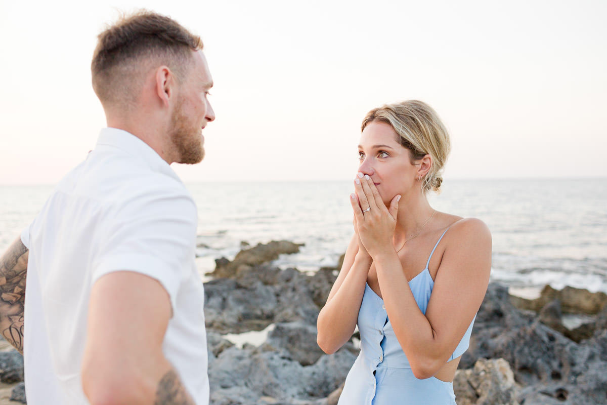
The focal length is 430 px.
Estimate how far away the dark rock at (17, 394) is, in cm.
513.3
